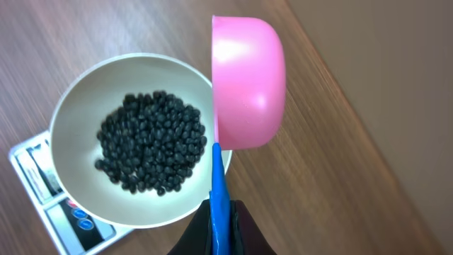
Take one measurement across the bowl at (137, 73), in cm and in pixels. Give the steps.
Physical size ≈ 16.5 cm
Edges: (132, 54), (132, 227)
Size in the image = 227 − 54 = 173 px
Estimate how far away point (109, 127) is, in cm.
26.3
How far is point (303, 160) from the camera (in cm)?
36.5
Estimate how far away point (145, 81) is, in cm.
27.0
